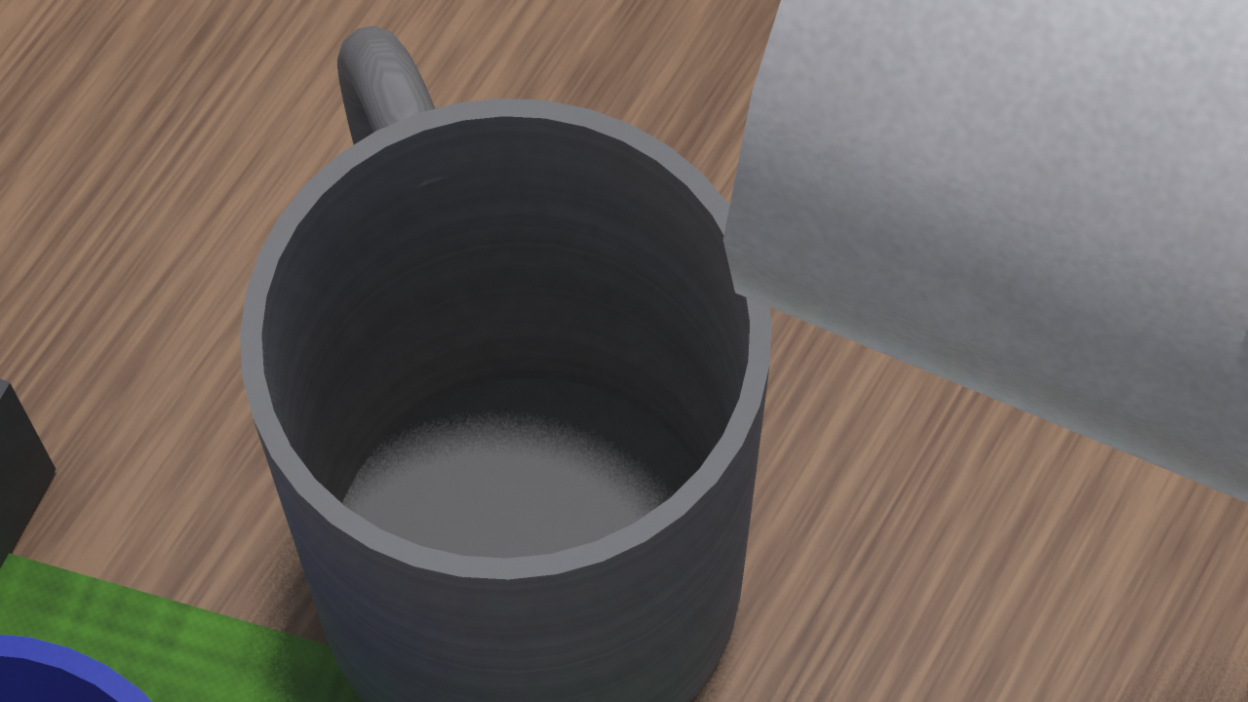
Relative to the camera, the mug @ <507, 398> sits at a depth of 45.0cm.
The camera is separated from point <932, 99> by 17.2cm.
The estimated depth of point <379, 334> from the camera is 41.4cm.
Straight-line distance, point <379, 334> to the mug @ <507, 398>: 4.2cm.
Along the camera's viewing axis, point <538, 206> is 39.3cm out.
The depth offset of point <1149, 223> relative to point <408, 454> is -27.5cm.
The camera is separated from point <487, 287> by 41.8cm.
